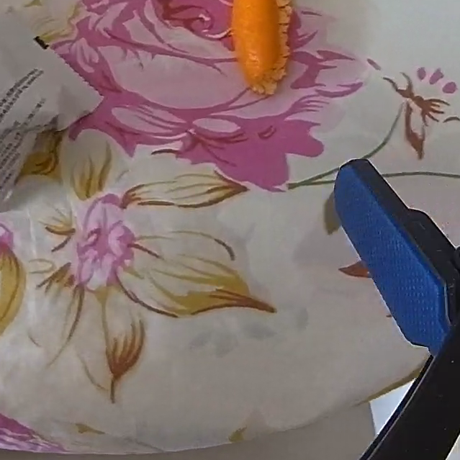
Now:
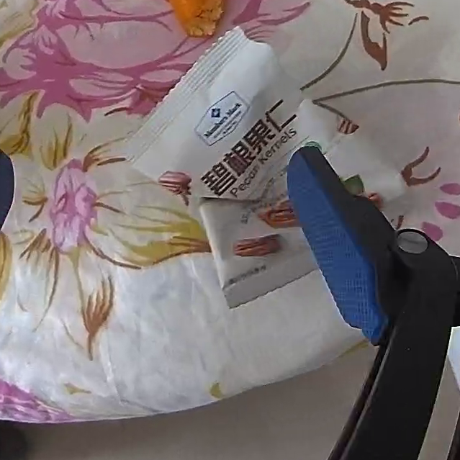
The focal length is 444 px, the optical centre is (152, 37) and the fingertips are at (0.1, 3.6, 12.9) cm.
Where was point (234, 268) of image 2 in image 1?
[273, 325]
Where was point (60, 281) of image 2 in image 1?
[83, 319]
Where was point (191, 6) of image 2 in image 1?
[262, 64]
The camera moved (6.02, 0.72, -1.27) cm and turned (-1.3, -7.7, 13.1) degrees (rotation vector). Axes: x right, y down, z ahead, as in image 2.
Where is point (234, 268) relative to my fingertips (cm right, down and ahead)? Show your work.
Same point in image 1: (273, 325)
Lens distortion: too large to triangulate
Estimated depth ≈ 14.7 cm
Right of the camera ≈ 3.0 cm
Down from the camera ≈ 8.5 cm
Offset = (right, down, depth) − fingertips = (3.0, 8.5, 14.7) − (0.1, 3.6, 12.9) = (2.9, 4.9, 1.8) cm
Between the fingers? no
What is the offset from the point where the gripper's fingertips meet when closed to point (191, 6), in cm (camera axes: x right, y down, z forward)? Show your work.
Same point in image 1: (262, 64)
Lens distortion: small
Without the rotation = (262, 64) rotated by (1.3, 7.7, -13.1) degrees = (330, 21)
Shift in x = 330 − 191 = 139 px
Pixels from centre = 330 − 152 = 178 px
Depth = (focal length × move right − pixels from centre × move ahead) / shift = (444 × 6.02 − 178 × (-1.27)) / 139 = (2672.88 − (-226.06)) / 139 = 2898.94 / 139 = 20.9 cm
Right of the camera = (x − centre x) × depth / focal length = (191 − 152) × 20.9 / 444 = 1.8 cm
Down from the camera = (y − centre y) × depth / focal length = (6 − 37) × 20.9 / 444 = -1.5 cm
Offset = (right, down, depth) − fingertips = (1.8, -1.5, 20.9) − (0.1, 3.6, 12.9) = (1.7, -5.1, 8.0) cm
Between the fingers? no
